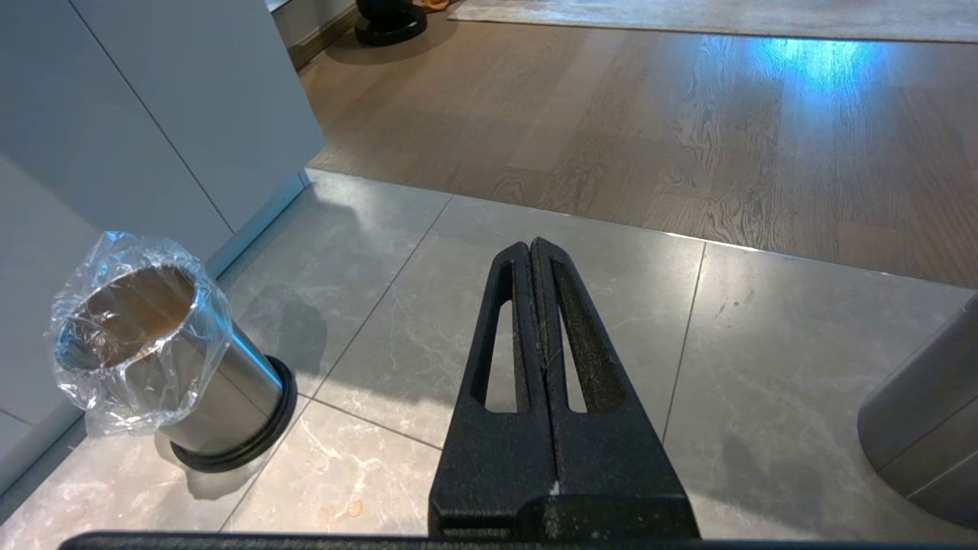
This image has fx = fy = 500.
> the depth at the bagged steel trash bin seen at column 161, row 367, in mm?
650 mm from the camera.
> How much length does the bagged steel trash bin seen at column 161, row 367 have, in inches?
Roughly 15.4 in at its longest.
